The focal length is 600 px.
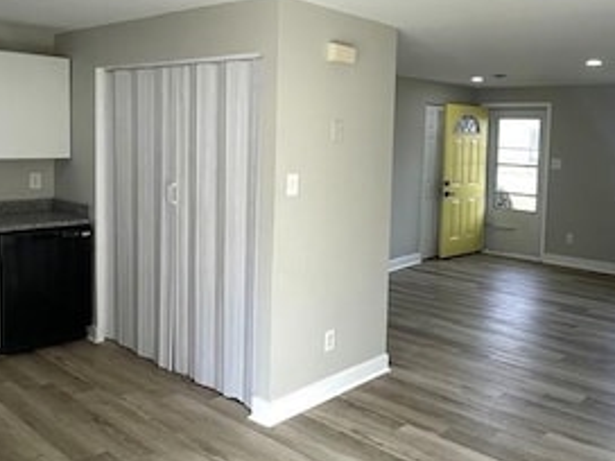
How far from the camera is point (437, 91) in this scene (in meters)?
7.17

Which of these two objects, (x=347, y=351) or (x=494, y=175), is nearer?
(x=347, y=351)

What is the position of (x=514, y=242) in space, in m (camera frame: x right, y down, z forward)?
(2.82, 0.15, 7.75)

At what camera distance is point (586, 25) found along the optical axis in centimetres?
340

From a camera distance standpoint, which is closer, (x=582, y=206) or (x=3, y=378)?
(x=3, y=378)

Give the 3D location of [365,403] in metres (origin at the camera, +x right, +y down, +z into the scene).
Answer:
(0.37, 1.00, 3.59)

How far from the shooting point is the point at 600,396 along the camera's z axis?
3557mm

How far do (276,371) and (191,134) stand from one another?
1.49m

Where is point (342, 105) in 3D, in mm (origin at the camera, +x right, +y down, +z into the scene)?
(230, -742, 3454)

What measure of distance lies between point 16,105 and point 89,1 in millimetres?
1249

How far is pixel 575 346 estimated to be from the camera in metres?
4.43

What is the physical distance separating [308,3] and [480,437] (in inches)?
97.6

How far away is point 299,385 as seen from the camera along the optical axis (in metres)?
3.51

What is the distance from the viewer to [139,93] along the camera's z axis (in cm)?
411

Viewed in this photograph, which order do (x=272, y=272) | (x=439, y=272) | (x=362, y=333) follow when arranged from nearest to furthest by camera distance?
(x=272, y=272) → (x=362, y=333) → (x=439, y=272)

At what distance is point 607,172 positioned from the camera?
22.1ft

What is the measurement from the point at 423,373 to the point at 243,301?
1.34 metres

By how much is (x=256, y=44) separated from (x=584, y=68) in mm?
3773

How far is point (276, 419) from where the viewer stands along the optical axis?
3396 millimetres

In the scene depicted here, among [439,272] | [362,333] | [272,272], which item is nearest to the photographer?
[272,272]

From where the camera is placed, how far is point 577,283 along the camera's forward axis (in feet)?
20.7

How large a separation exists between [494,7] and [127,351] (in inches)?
131

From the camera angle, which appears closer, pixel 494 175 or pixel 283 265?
pixel 283 265
